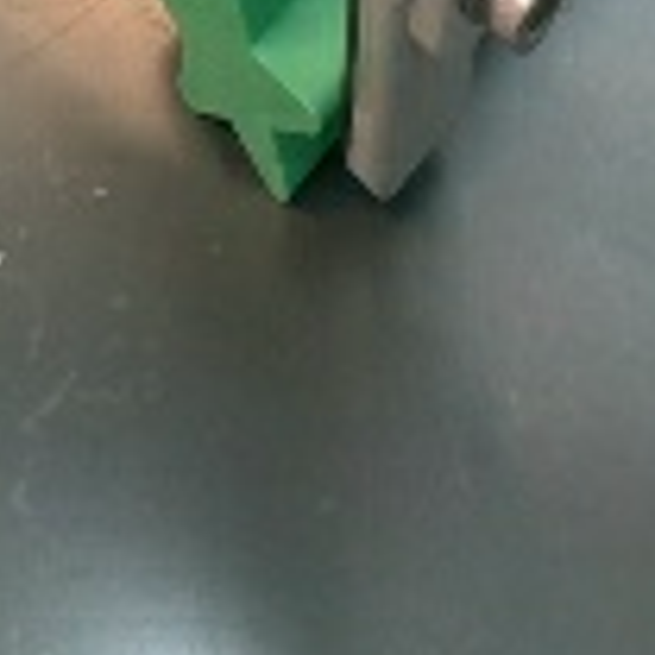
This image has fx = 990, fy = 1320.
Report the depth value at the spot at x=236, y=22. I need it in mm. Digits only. 127
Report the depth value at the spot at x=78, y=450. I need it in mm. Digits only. 133
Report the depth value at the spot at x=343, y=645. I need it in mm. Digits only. 125
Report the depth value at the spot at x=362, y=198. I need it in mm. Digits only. 148
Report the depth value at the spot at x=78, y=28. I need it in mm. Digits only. 158
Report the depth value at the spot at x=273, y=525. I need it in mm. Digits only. 130
